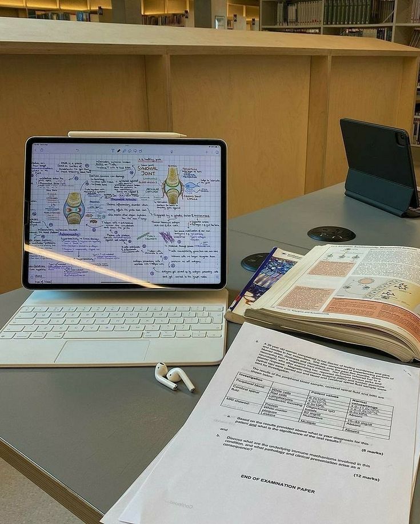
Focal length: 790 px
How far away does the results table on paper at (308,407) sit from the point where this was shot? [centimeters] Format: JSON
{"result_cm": 83.5}
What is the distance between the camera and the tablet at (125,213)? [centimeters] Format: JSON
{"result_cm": 105.6}
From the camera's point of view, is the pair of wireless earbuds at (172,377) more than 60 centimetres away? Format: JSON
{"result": true}
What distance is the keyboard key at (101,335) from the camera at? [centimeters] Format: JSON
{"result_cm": 97.0}
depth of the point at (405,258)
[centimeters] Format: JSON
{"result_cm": 109.3}
